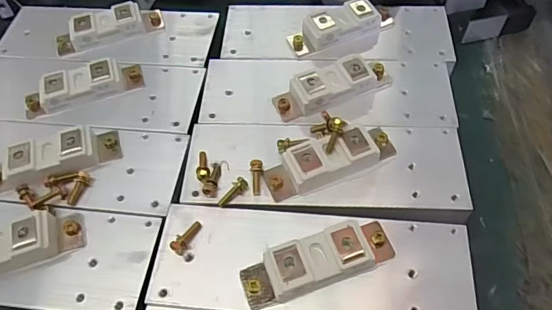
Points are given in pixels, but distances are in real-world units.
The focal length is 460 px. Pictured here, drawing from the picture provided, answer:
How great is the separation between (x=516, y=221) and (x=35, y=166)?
1.107 feet

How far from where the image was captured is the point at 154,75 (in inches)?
14.42

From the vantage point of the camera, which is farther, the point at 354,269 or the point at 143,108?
the point at 143,108

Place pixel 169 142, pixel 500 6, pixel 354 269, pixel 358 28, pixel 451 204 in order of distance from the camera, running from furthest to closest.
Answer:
pixel 500 6, pixel 358 28, pixel 169 142, pixel 451 204, pixel 354 269

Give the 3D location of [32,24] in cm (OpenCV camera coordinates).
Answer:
(-21.9, -11.7, 41.3)

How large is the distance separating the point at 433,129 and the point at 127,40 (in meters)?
0.257

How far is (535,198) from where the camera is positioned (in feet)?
1.110

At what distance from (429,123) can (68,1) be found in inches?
15.83

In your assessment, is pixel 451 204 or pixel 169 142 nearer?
pixel 451 204

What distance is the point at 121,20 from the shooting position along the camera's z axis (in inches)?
14.99

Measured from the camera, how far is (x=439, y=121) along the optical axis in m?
0.330

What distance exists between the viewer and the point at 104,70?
35.0 centimetres

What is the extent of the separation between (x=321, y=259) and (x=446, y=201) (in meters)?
0.094

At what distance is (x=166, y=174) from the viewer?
0.314 meters

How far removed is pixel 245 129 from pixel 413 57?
0.148m

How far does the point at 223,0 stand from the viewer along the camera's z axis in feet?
1.618

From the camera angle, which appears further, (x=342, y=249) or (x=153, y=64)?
(x=153, y=64)

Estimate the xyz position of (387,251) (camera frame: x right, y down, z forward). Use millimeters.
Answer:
(67, 58, 274)

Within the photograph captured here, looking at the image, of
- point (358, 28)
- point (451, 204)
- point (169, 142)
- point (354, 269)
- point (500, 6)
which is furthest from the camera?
point (500, 6)

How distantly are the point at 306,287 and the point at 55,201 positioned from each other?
0.178 metres

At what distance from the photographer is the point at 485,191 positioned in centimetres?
34.6

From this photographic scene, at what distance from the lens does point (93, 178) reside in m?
0.316

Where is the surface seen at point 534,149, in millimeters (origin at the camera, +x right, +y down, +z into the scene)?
(203, -4, 360)
